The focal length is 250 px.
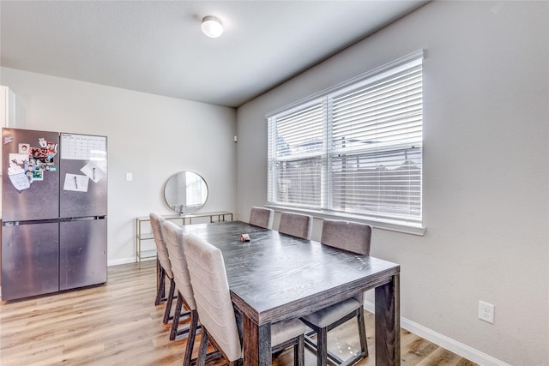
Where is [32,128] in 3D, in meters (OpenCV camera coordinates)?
(-3.05, -0.69, 3.20)

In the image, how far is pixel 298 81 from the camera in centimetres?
330

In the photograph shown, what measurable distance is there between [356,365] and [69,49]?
3.83m

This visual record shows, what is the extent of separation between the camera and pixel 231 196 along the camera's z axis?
4.79 meters

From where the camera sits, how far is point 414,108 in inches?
81.9

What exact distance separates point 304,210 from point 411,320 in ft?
5.05

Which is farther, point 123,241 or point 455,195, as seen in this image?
point 123,241

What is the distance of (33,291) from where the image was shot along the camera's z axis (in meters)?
2.64

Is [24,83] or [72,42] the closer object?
[72,42]

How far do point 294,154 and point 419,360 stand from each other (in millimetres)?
2441

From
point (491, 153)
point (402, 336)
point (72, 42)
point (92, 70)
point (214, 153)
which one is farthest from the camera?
point (214, 153)

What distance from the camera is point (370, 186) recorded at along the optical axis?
2.41 meters

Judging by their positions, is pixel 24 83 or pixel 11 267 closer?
pixel 11 267

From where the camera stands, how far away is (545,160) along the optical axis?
1.44 metres

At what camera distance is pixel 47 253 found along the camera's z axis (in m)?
2.71

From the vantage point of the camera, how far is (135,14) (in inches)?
81.7

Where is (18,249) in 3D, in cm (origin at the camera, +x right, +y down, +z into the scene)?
(-261, 68, 259)

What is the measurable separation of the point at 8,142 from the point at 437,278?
13.4 feet

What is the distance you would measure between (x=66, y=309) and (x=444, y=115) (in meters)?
3.72

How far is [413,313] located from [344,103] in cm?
203

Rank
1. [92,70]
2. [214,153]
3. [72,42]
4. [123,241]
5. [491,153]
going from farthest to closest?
1. [214,153]
2. [123,241]
3. [92,70]
4. [72,42]
5. [491,153]

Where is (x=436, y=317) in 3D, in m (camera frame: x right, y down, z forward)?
(1.22, 1.01, 1.91)

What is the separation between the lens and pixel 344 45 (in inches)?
101
